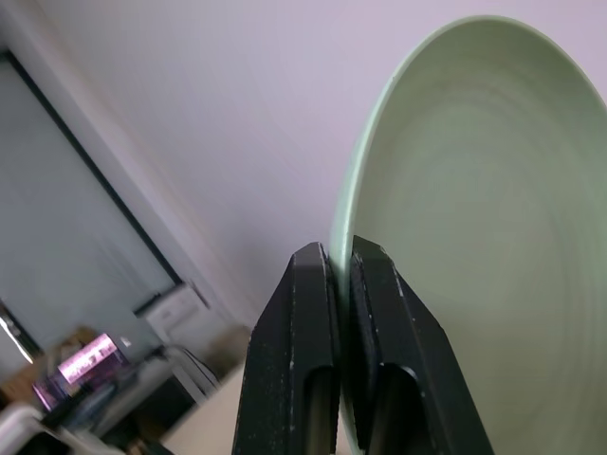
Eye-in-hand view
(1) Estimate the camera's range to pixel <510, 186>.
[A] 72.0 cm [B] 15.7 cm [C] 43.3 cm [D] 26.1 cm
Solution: B
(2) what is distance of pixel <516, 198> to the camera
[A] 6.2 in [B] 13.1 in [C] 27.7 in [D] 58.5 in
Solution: A
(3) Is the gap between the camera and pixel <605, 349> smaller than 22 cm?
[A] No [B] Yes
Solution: B
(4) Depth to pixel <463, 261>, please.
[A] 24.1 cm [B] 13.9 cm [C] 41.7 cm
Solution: B
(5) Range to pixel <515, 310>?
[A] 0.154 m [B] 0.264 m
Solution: A
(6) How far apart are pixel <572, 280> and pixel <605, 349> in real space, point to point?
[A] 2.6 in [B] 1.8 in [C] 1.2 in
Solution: C
